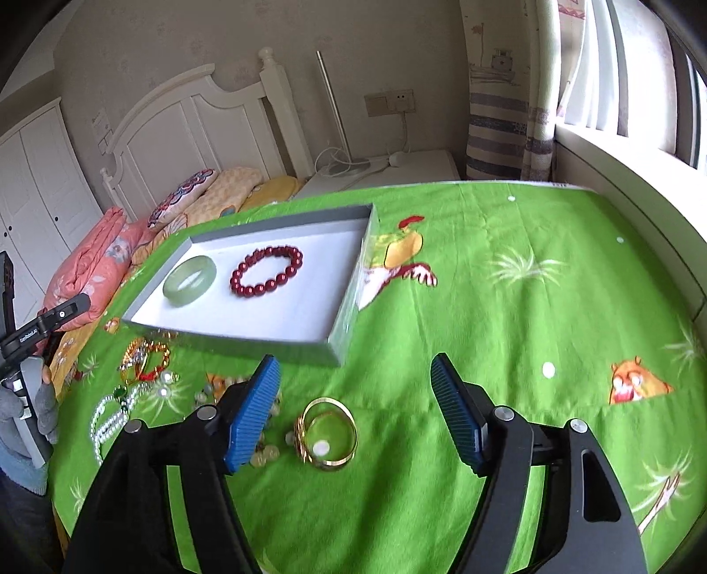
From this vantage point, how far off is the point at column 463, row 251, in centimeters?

approximately 23.1 cm

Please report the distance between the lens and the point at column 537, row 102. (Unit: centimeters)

approximately 29.3 cm

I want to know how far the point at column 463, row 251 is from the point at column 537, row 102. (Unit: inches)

approximately 13.9 in

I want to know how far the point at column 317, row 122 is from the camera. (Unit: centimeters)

approximately 89.7 cm

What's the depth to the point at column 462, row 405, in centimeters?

approximately 7.8 cm

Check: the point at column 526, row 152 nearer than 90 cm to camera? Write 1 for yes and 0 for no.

1

